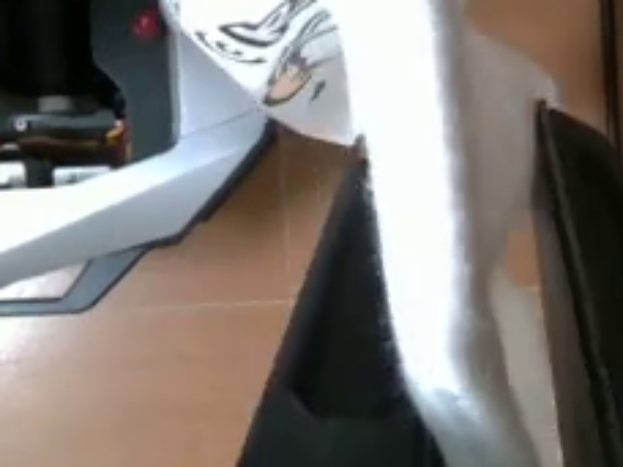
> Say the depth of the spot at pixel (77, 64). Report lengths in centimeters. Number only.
96.1
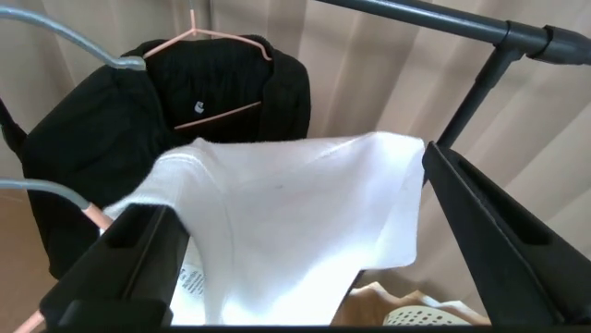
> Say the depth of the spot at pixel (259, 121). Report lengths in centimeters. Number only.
51.5
